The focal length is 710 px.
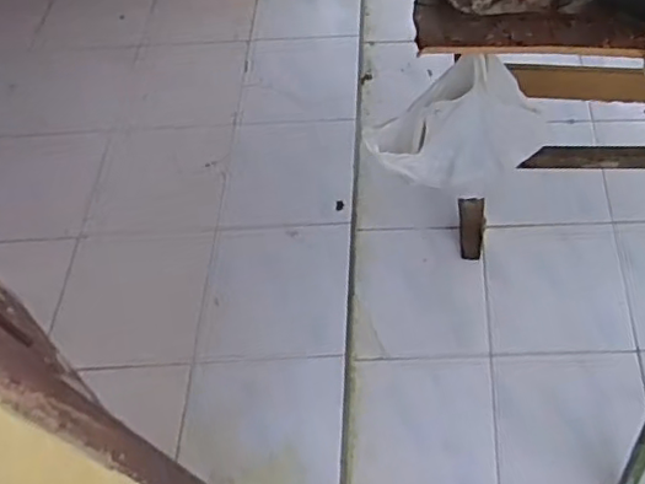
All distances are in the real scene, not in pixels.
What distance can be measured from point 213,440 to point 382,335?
370mm

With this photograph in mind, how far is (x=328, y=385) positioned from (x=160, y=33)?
3.774ft

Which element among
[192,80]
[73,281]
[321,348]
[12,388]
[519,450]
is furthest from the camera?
[192,80]

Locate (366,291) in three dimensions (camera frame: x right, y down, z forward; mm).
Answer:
(102, 103, 1584)

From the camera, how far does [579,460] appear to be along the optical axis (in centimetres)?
133.1

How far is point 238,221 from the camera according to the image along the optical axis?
5.578 ft

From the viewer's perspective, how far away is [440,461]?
1387 millimetres

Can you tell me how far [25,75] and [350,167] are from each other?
3.151 ft

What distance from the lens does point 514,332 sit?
1.53 metres

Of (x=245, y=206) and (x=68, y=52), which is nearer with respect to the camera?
(x=245, y=206)

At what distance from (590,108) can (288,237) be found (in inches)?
31.82

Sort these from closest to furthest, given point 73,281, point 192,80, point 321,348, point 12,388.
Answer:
point 12,388 < point 321,348 < point 73,281 < point 192,80

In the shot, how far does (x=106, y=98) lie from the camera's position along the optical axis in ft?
6.35

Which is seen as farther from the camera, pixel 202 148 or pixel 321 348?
pixel 202 148

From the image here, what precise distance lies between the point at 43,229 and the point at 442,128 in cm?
105.3

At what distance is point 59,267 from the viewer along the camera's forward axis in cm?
170.6

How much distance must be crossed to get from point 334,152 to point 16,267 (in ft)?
2.35

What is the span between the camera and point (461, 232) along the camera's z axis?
157.1cm

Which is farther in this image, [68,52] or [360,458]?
[68,52]

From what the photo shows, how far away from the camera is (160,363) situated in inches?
60.36

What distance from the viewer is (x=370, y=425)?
143.7 centimetres

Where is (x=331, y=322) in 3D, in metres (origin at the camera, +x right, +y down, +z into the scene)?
(0.026, 0.159, 1.523)

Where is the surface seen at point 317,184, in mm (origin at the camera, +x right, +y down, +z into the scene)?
(-6, -137, 1678)
